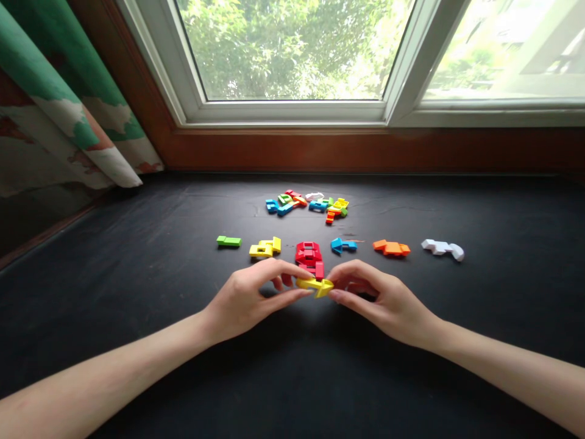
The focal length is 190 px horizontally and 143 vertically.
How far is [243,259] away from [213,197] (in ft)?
0.795

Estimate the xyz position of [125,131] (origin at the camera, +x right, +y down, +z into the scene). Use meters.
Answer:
(-0.379, -0.267, 0.421)

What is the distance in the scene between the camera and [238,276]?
0.193 metres

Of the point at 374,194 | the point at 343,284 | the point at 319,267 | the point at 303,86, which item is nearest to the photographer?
the point at 343,284

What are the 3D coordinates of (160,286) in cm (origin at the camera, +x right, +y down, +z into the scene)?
(-18.5, 12.5, 26.0)

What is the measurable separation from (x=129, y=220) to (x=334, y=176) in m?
0.523

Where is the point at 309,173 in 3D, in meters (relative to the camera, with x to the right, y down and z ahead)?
(0.053, -0.190, 0.589)

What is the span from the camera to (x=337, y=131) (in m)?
0.486

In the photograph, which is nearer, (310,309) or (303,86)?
(310,309)

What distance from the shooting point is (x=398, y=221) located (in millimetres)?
386

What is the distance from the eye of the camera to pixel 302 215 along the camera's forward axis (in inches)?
15.81

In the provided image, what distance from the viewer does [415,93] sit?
40.5 centimetres

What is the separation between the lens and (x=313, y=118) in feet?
1.625

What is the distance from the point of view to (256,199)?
0.447 m

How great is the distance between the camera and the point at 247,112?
492 mm

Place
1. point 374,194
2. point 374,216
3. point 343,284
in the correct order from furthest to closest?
point 374,194, point 374,216, point 343,284

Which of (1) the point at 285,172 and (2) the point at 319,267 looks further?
(1) the point at 285,172

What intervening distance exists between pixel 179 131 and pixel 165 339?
58.0 centimetres

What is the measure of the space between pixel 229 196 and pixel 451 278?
1.509ft

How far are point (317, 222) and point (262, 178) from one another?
27.3 centimetres

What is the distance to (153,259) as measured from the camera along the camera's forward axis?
29.9 centimetres

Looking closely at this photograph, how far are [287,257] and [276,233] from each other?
70 mm
